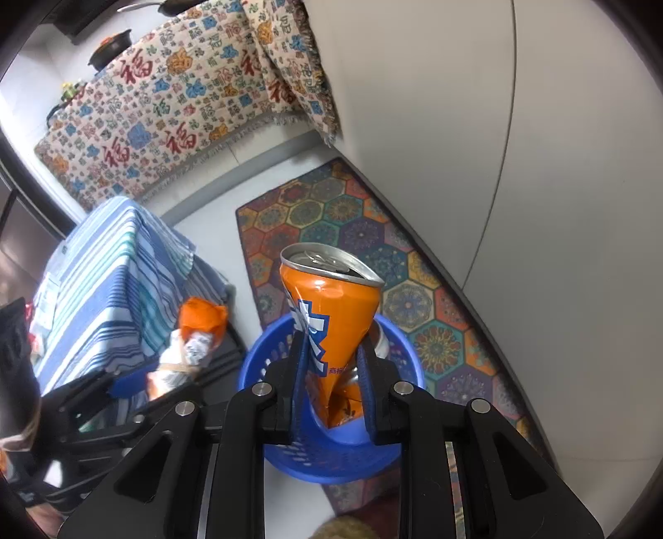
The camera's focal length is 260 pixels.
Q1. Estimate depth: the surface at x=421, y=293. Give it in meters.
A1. about 0.586 meters

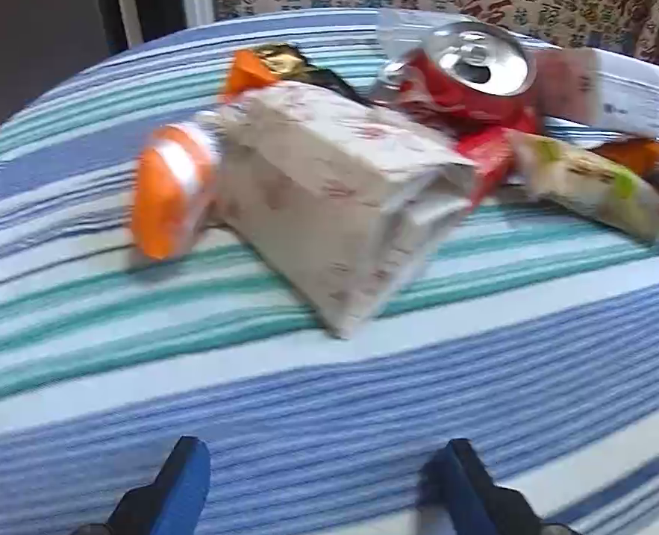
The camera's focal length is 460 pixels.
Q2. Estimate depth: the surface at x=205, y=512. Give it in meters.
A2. about 0.106 meters

